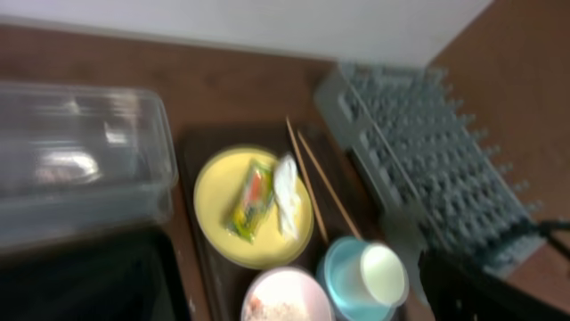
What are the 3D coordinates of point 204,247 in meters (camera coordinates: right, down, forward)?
(-0.111, 0.115, 0.386)

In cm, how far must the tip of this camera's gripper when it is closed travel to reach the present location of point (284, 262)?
34.6

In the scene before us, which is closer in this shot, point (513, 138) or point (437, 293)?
point (437, 293)

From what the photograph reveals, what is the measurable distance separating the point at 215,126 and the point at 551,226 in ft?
1.534

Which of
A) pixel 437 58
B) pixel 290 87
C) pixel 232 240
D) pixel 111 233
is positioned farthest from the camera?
pixel 437 58

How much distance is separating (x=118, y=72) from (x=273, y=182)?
0.310 meters

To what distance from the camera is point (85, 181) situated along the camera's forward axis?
1.175 ft

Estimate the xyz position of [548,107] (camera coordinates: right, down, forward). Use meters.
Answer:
(0.672, -0.138, 0.737)

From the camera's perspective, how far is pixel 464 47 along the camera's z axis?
87.9cm

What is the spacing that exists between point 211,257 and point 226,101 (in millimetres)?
285

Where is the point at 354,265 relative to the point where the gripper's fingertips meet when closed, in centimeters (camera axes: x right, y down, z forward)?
(8.9, 10.3, 28.5)

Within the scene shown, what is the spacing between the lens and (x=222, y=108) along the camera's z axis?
52.6cm

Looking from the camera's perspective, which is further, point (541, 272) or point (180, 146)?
point (541, 272)

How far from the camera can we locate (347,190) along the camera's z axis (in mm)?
556

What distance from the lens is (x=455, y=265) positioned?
0.078 metres

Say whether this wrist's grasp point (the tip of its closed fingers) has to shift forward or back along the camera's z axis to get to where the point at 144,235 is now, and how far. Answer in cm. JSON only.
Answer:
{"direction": "forward", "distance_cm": 24.3}

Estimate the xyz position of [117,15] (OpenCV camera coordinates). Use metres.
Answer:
(-0.283, -0.241, 0.475)

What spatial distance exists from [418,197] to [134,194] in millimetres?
426

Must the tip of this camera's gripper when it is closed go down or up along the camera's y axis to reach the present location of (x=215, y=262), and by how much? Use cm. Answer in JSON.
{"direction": "down", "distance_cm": 10.1}

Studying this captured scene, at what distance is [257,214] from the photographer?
44.0 centimetres

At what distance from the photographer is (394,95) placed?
726 mm

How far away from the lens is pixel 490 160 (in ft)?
2.796

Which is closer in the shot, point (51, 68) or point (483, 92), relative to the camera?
point (51, 68)

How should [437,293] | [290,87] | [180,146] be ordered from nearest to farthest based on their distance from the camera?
[437,293] → [180,146] → [290,87]

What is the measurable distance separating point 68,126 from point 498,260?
2.353 ft

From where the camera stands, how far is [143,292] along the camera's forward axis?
3.34 inches

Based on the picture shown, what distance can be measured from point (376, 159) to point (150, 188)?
387mm
